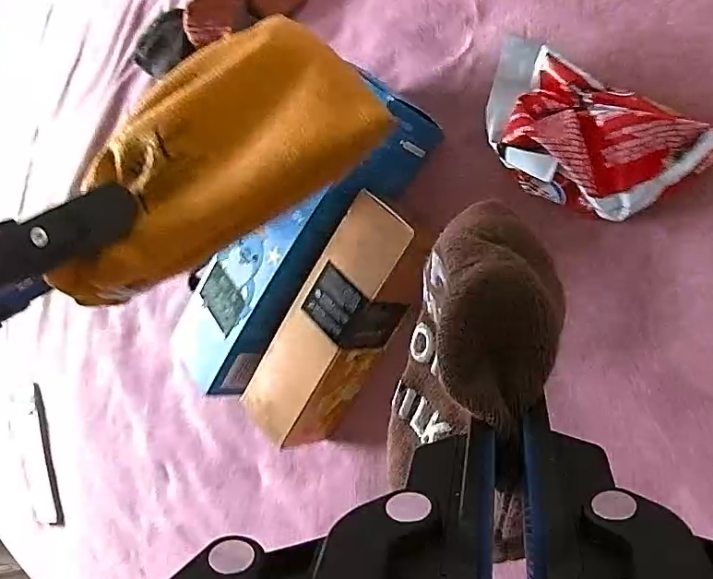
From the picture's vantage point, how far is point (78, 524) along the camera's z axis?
50.1 centimetres

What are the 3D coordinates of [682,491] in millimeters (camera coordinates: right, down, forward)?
(122, 83, 184)

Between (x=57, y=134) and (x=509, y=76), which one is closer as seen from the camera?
(x=509, y=76)

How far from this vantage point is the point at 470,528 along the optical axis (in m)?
0.082

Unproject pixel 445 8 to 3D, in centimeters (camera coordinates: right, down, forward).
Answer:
(4.0, -14.6, 26.7)

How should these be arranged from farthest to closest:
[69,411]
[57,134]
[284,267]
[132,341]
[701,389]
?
1. [57,134]
2. [69,411]
3. [132,341]
4. [284,267]
5. [701,389]

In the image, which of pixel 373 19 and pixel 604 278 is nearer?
pixel 604 278

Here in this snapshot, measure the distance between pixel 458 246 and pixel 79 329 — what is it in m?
0.467

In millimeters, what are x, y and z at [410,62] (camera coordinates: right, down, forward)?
(25, -118, 277)

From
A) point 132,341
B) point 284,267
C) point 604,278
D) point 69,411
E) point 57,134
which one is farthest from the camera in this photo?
point 57,134

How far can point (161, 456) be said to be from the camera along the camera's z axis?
39.2cm

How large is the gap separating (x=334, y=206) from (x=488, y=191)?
2.72 inches

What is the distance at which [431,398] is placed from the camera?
0.430 feet

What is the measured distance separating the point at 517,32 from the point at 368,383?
18.4 centimetres

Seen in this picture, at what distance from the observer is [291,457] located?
12.09 inches

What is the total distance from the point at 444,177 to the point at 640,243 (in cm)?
9.8

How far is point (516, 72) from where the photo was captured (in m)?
0.221

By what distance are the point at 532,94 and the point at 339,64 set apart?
0.095m

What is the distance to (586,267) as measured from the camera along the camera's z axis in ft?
0.705

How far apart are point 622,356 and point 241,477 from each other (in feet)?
0.782

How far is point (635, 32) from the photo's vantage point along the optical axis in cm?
20.4

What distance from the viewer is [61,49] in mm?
617
